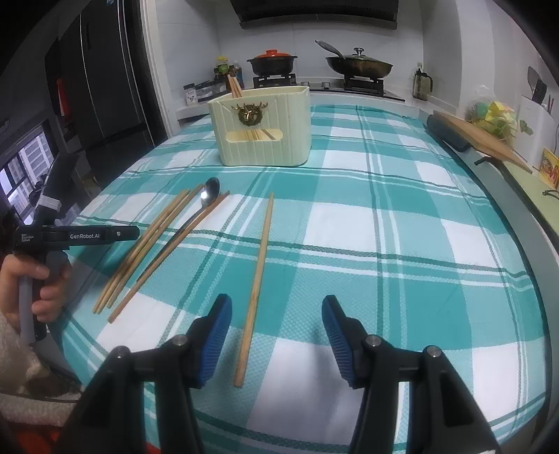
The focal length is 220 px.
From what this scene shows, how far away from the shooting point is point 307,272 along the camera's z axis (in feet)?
0.636

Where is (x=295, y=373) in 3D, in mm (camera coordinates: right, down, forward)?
(14, 93, 130)

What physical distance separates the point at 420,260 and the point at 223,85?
1.244 m

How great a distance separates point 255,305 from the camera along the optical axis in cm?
17.4

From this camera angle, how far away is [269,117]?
0.928 ft

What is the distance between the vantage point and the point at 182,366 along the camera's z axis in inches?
2.54

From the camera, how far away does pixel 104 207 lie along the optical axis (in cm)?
34.1

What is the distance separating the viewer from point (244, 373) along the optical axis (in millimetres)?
132

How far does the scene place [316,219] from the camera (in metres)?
0.243

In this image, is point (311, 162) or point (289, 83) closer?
point (311, 162)

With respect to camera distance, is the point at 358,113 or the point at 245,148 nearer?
the point at 245,148

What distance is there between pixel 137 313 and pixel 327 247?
20.4 cm

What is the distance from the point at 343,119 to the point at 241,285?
1.924 ft

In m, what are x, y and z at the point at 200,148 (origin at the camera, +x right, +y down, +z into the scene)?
(-0.181, -0.222, 0.458)

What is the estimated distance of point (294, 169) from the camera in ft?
1.091

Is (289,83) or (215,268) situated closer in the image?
(215,268)

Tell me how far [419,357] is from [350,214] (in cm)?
19.8
